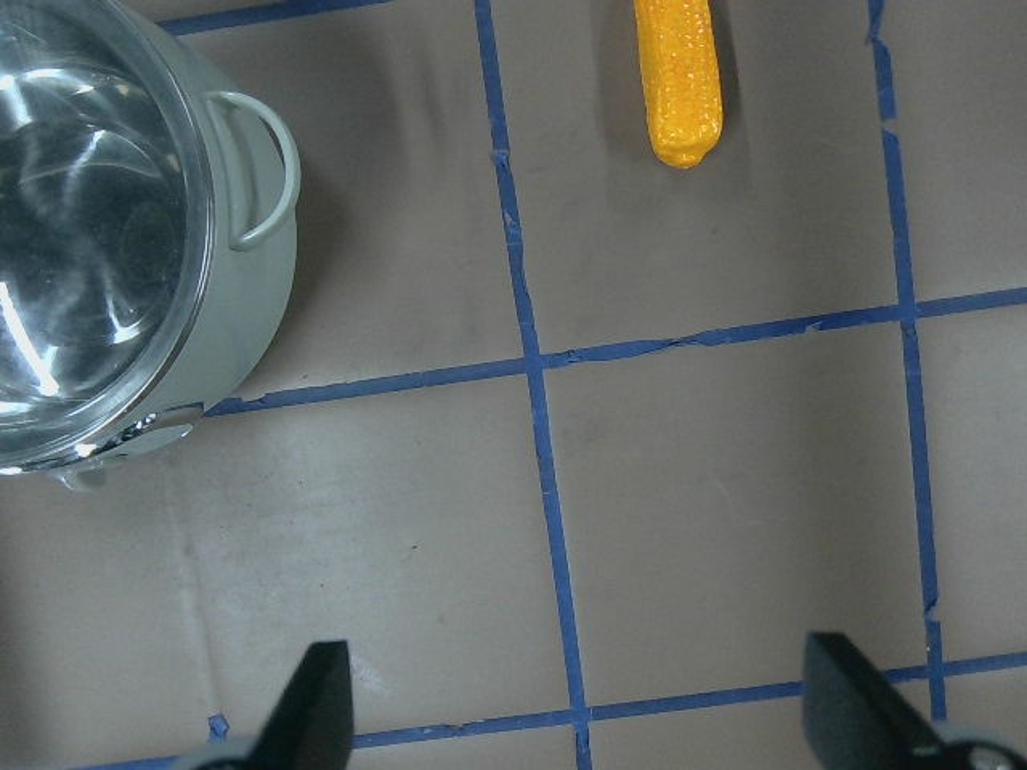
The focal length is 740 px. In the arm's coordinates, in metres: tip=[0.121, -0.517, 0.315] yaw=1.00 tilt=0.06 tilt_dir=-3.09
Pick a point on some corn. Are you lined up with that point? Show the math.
Corn: at (676, 28)
Going straight down, the gripper lands at: (554, 451)
Offset right in the picture ≈ 0.070 m
Offset up in the picture ≈ 0.246 m
Picture right, in the arm's axes = (cos(yaw), sin(yaw)) = (cos(1.00), sin(1.00)) = (0.540, 0.841)
Picture up, in the arm's axes = (-sin(yaw), cos(yaw)) = (-0.841, 0.540)
Move = offset right × picture right + offset up × picture up = 0.070 × (0.540, 0.841) + 0.246 × (-0.841, 0.540) = (-0.169, 0.192) m
New position = tip + move = (0.121, -0.517) + (-0.169, 0.192) = (-0.048, -0.325) m
Length of the move = √((-0.169)² + 0.192²) = 0.256 m
Lined up (within 0.02 m)? 0.256 ≥ 0.02, so no
